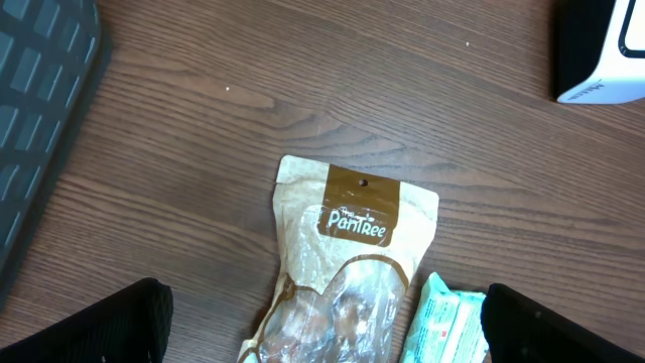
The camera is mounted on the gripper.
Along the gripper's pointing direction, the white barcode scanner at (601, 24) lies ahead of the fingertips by 24 cm.
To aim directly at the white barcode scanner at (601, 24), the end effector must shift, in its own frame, up.
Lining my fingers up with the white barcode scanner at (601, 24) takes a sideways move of 24 cm to the right.
